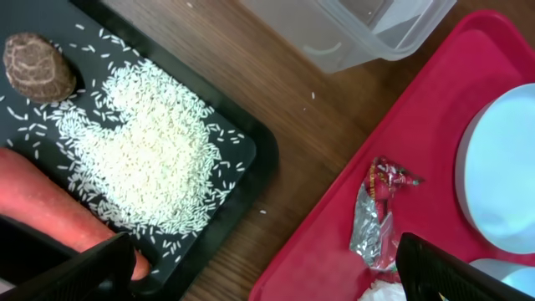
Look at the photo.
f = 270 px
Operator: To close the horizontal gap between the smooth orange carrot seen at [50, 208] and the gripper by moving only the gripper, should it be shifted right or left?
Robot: left
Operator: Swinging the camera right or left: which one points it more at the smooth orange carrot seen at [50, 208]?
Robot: left
